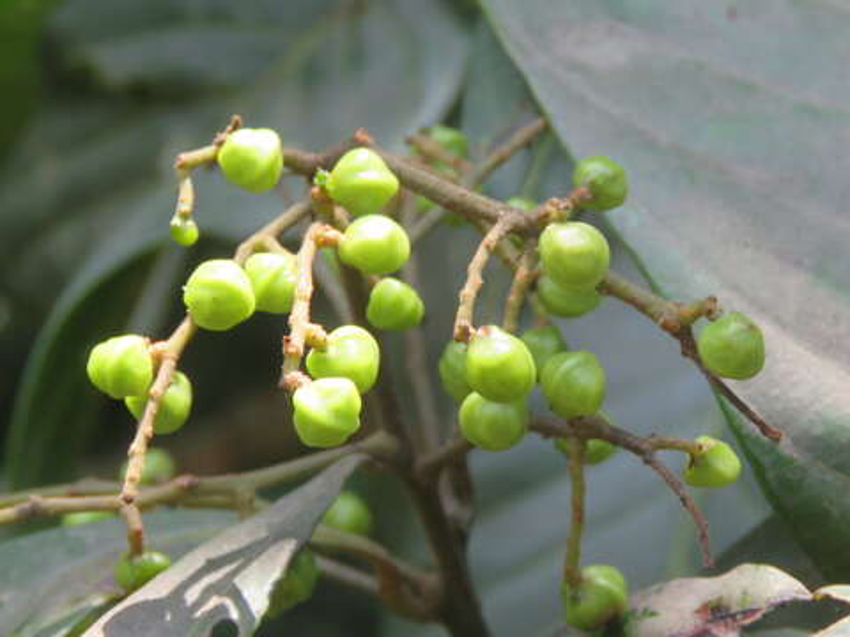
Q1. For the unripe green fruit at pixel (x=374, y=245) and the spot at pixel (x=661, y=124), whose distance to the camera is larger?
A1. the spot at pixel (x=661, y=124)

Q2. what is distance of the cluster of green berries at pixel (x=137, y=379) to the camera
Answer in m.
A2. around 0.203 m

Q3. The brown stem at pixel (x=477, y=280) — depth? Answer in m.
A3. around 0.199 m

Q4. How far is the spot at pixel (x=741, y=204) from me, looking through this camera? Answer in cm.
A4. around 23.5 cm

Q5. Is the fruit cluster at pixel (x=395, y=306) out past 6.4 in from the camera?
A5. yes

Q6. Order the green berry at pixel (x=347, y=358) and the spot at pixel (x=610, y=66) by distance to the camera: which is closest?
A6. the green berry at pixel (x=347, y=358)

